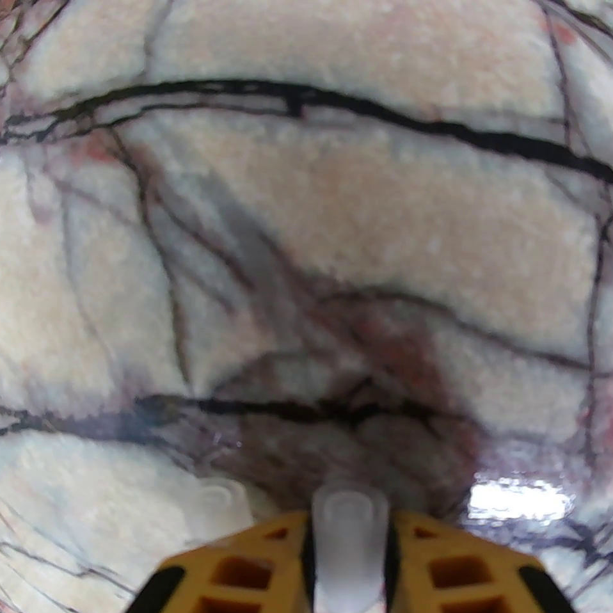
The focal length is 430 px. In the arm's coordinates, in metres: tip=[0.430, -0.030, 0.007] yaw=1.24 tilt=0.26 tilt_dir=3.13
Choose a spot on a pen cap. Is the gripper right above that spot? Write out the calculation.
Pen cap: at (350, 549)
Going straight down, the gripper lands at: (329, 511)
Error right in the image ~ 0.005 m
Error up in the image ~ 0.002 m
Image right, in the arm's axes = (cos(yaw), sin(yaw)) = (cos(1.24), sin(1.24)) = (0.325, 0.946)
Image up, in the arm's axes = (-sin(yaw), cos(yaw)) = (-0.946, 0.325)
Move = error right * image right + error up * image up = 0.005 * (0.325, 0.946) + 0.002 * (-0.946, 0.325) = (0.000, 0.005) m
Target = tip + move = (0.430, -0.030) + (0.000, 0.005) = (0.430, -0.025) m
Length of the move = sqrt(0.000**2 + 0.005**2) = 0.005 m
Lined up (within 0.02 m)? 0.005 < 0.02, so yes
